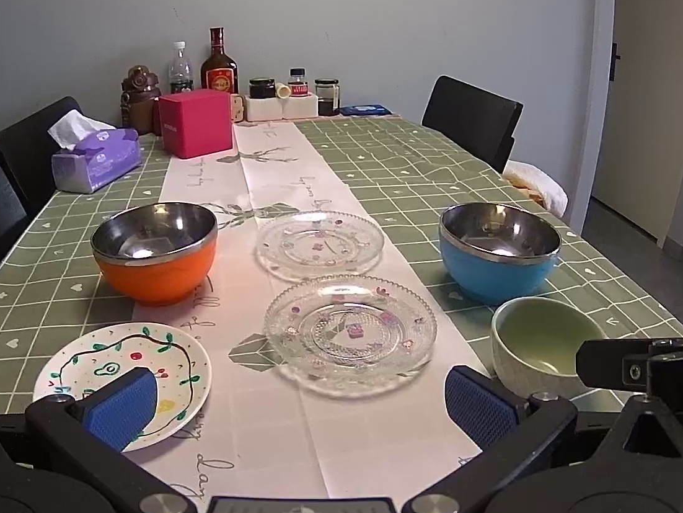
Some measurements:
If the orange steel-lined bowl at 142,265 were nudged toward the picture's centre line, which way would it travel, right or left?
right
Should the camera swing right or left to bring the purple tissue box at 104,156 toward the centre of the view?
left
